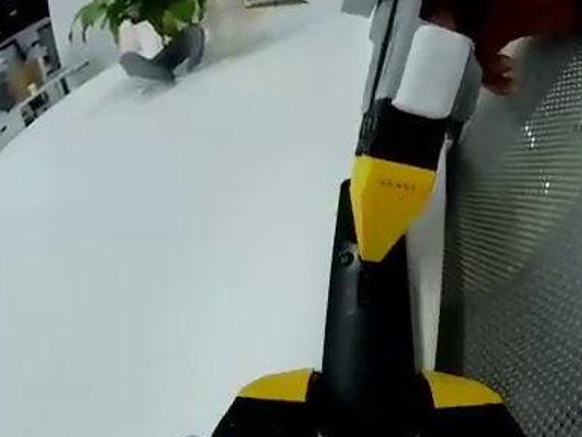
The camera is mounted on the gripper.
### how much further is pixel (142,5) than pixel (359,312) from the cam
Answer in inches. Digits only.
13.6

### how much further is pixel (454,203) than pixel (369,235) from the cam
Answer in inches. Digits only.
2.3

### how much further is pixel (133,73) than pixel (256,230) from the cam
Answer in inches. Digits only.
10.8

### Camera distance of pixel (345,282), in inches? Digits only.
5.5

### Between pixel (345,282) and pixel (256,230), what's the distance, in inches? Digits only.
3.2

